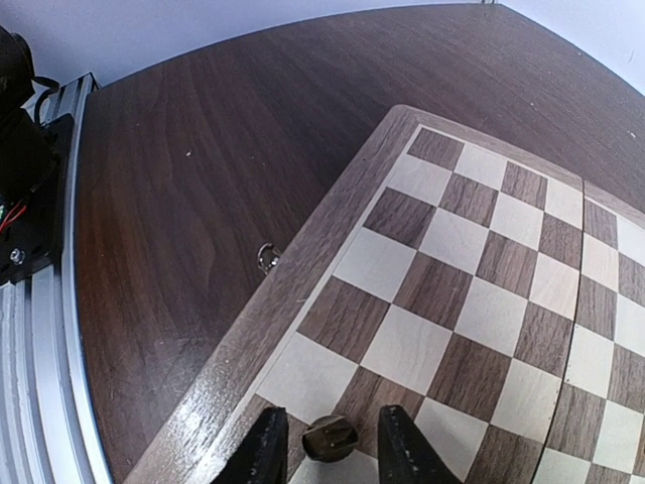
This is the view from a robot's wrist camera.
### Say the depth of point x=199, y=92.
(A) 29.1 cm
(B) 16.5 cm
(A) 29.1 cm

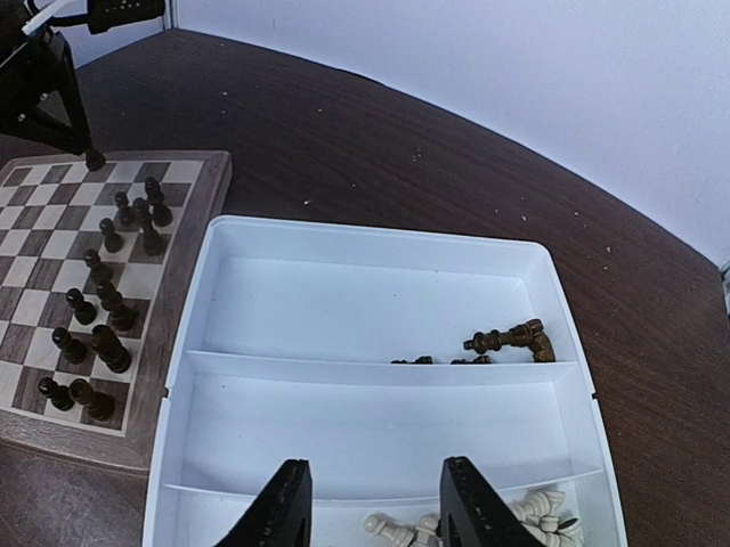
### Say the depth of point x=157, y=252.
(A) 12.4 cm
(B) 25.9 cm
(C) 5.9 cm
(B) 25.9 cm

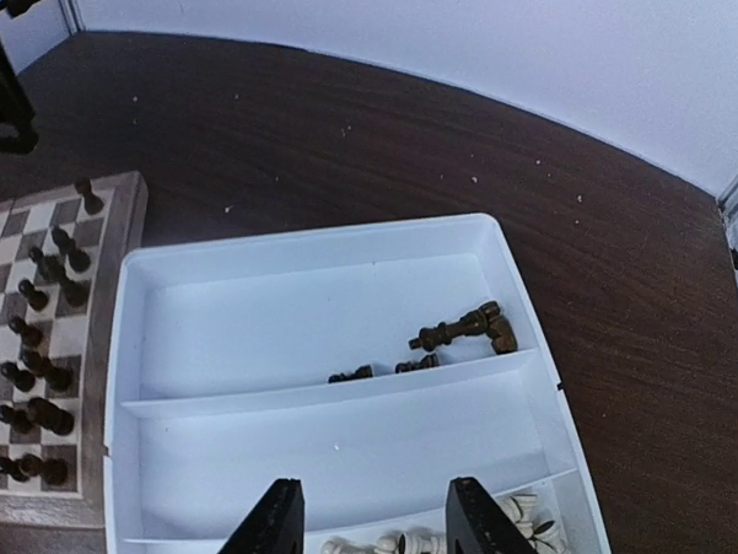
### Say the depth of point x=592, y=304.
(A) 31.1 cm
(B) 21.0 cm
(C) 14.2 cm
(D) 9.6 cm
(A) 31.1 cm

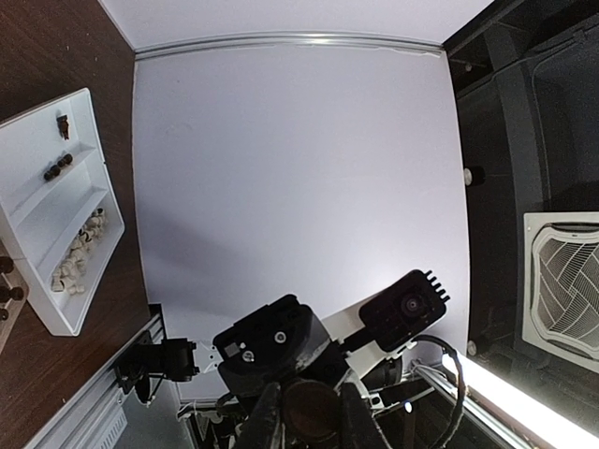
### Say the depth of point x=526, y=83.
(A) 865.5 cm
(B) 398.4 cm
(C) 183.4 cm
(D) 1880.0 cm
(C) 183.4 cm

